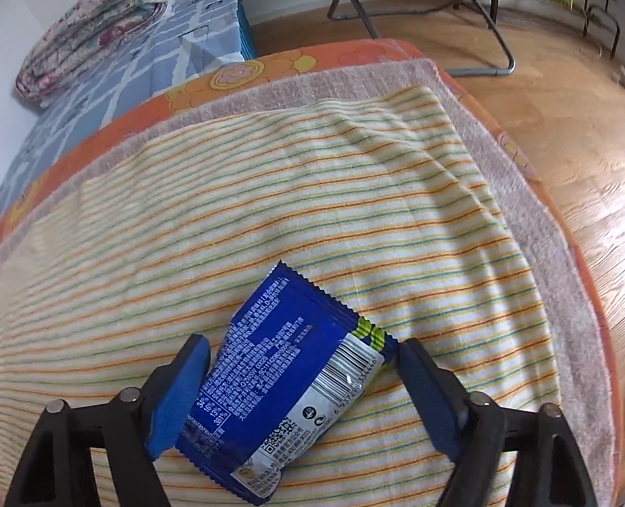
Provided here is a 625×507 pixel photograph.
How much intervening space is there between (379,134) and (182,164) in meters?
0.136

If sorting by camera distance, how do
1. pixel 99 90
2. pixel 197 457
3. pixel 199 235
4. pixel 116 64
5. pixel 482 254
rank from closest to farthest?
pixel 197 457
pixel 482 254
pixel 199 235
pixel 99 90
pixel 116 64

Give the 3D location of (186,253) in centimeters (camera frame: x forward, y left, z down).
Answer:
(15.1, 7.2, 0.0)

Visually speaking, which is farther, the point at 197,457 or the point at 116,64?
the point at 116,64

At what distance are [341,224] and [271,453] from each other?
0.368 feet

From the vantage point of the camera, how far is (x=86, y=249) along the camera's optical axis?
16.8cm

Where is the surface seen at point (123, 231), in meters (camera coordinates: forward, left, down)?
(0.167, 0.131, -0.016)

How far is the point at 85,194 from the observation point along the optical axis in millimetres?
194

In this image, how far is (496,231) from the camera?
130 millimetres

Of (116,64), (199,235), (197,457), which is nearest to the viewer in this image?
(197,457)

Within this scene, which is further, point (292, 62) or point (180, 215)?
point (292, 62)

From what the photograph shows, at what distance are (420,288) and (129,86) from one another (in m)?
0.565

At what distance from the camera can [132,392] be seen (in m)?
0.065

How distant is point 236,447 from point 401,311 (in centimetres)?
9.3

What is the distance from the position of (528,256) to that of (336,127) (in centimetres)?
14.3

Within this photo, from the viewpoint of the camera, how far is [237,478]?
0.296 ft

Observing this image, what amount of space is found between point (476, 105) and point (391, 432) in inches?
10.05

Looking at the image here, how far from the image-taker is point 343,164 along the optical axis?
0.161 meters

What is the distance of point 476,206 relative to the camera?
0.138m

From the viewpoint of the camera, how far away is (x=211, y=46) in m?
0.354

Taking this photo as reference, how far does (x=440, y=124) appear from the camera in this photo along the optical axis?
16.7 cm

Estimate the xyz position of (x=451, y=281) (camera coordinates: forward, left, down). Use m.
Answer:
(0.126, -0.067, 0.013)

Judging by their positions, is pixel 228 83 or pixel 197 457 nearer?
pixel 197 457
